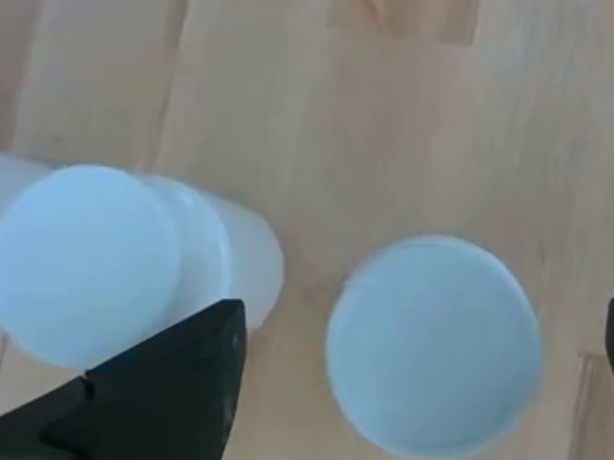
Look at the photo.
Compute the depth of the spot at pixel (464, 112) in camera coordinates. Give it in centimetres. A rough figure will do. It's roughly 17 centimetres from the lens.
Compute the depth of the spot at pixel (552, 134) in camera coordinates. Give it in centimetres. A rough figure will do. It's roughly 16 centimetres from the lens.
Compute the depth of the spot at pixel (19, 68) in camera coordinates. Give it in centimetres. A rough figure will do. It's roughly 20 centimetres from the lens.
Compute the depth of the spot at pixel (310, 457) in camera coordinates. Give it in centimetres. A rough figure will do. It's roughly 17 centimetres from the lens.
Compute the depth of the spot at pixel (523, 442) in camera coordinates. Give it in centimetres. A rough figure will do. It's roughly 16 centimetres from the lens.
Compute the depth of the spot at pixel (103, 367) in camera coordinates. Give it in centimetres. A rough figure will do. It's roughly 8 centimetres from the lens.
